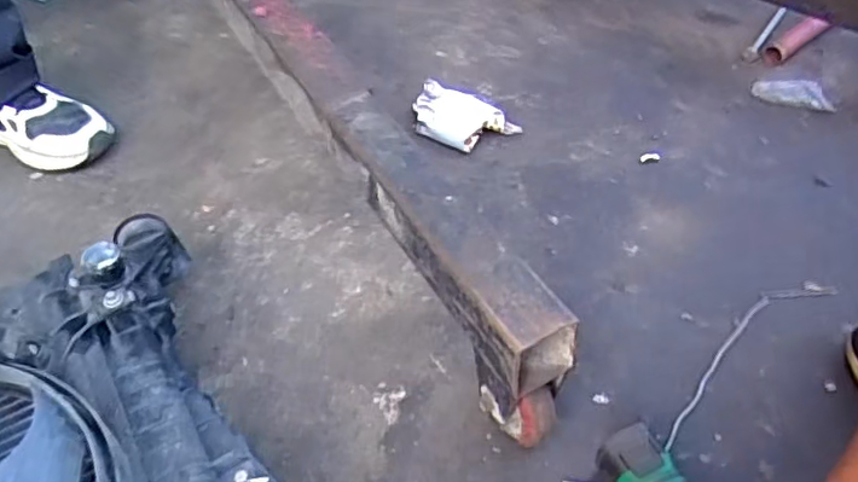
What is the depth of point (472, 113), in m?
0.961
